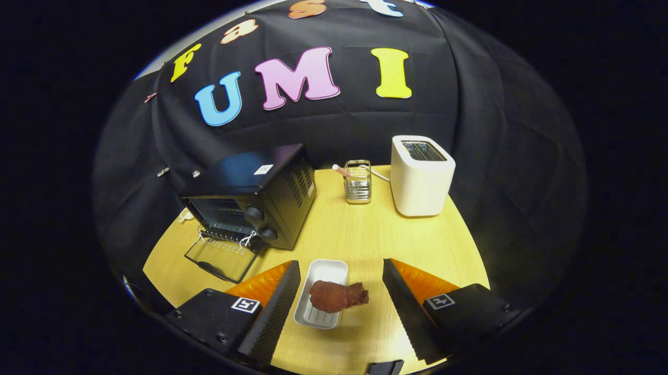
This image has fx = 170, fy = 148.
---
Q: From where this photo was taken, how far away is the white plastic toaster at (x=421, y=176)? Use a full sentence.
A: In camera coordinates, the white plastic toaster at (x=421, y=176) has a depth of 0.315 m.
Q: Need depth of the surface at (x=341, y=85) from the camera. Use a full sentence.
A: The distance between the camera and the surface at (x=341, y=85) comes out to 0.570 m.
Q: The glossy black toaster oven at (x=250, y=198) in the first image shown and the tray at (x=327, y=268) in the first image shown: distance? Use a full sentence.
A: The glossy black toaster oven at (x=250, y=198) in the first image shown and the tray at (x=327, y=268) in the first image shown are 0.199 m apart.
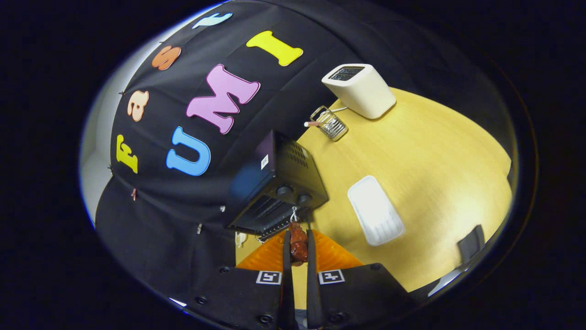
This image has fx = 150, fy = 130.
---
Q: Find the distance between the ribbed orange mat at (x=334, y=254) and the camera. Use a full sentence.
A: The distance between the camera and the ribbed orange mat at (x=334, y=254) comes out to 0.092 m.
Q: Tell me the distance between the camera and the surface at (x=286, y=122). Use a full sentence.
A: The distance from the camera to the surface at (x=286, y=122) is 0.773 m.
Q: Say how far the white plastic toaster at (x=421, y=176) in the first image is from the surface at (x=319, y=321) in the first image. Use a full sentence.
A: The estimated distance from the surface at (x=319, y=321) in the first image to the white plastic toaster at (x=421, y=176) in the first image is 0.364 m.
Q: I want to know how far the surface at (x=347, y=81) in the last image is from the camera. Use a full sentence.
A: The distance between the lens and the surface at (x=347, y=81) in the last image is 0.301 m.
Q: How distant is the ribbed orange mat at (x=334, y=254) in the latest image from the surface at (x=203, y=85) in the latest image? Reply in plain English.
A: Straight-line distance, the surface at (x=203, y=85) in the latest image to the ribbed orange mat at (x=334, y=254) in the latest image: 0.900 m.
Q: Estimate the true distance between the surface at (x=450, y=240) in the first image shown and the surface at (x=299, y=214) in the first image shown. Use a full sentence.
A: In the real scene, the surface at (x=450, y=240) in the first image shown and the surface at (x=299, y=214) in the first image shown are separated by 0.356 m, point to point.
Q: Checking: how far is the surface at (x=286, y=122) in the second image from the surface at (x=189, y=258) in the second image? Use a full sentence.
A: The distance of the surface at (x=286, y=122) in the second image from the surface at (x=189, y=258) in the second image is about 1.376 m.
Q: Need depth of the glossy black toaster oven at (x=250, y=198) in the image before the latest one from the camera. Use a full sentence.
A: Relative to the camera, the glossy black toaster oven at (x=250, y=198) in the image before the latest one sits at a depth of 0.262 m.
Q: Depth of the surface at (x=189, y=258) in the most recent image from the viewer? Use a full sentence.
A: From the lens, the surface at (x=189, y=258) in the most recent image is about 0.754 m away.
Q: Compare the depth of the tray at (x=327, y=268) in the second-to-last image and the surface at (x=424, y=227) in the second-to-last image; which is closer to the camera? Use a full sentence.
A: The nearer to the camera, of the tray at (x=327, y=268) in the second-to-last image and the surface at (x=424, y=227) in the second-to-last image, is the tray at (x=327, y=268) in the second-to-last image.
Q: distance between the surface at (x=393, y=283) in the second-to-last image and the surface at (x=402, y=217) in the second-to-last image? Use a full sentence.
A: The surface at (x=393, y=283) in the second-to-last image and the surface at (x=402, y=217) in the second-to-last image are 0.312 m apart.
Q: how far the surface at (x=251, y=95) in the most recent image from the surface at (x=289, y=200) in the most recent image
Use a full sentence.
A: The actual distance between the surface at (x=251, y=95) in the most recent image and the surface at (x=289, y=200) in the most recent image is close to 0.634 m.
